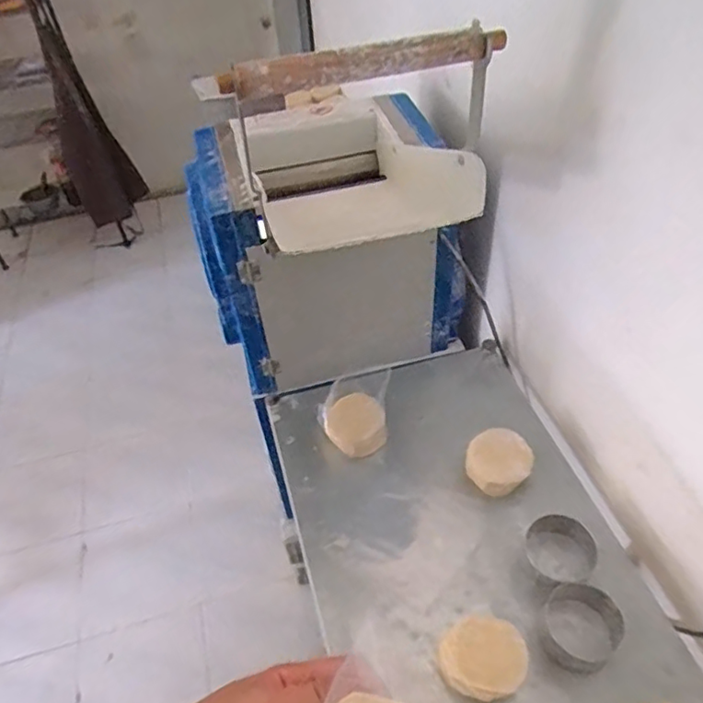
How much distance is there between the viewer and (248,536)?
1566mm

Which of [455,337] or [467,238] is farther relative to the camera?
[455,337]

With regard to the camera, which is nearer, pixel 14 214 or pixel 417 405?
pixel 417 405

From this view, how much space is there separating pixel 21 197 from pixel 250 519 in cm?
184.1

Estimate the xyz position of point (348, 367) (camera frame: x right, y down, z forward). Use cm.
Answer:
(-0.6, 2.9, 103.3)

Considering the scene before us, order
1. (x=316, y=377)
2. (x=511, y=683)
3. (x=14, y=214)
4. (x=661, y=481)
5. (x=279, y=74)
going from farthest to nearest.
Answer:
(x=14, y=214)
(x=316, y=377)
(x=661, y=481)
(x=511, y=683)
(x=279, y=74)

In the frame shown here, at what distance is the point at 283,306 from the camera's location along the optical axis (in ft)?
3.03

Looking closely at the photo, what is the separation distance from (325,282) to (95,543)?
1.18 metres

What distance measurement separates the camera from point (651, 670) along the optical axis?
63.2cm

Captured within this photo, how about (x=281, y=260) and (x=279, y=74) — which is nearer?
(x=279, y=74)

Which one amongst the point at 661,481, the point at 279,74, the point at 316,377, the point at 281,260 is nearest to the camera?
the point at 279,74

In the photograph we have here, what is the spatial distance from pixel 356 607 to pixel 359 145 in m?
0.71

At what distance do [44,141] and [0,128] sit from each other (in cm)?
16.1

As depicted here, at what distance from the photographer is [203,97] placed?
5.808 ft

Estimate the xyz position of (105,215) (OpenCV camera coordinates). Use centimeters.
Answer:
(-113.7, -62.7, 269.6)

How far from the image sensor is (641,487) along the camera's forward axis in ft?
2.29

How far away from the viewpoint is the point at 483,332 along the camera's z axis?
3.373 ft

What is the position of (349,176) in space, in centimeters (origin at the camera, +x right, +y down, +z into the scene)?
(-0.4, -30.6, 102.0)

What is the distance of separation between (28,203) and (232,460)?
161.6cm

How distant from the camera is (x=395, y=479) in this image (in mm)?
822

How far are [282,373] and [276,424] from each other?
0.14m

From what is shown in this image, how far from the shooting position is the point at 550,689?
63.2 centimetres

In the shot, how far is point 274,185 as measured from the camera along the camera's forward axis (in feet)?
3.25
